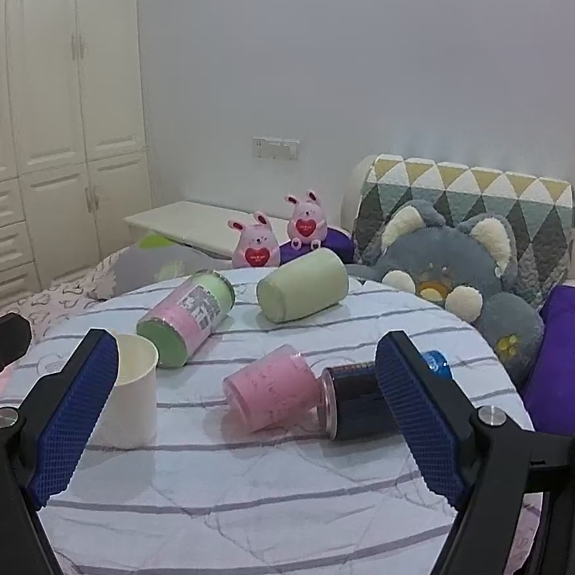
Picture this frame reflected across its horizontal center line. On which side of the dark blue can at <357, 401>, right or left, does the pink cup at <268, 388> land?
left
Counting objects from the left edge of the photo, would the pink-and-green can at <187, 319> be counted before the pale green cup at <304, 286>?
yes
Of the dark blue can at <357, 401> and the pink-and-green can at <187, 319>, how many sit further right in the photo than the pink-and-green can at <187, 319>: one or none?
one
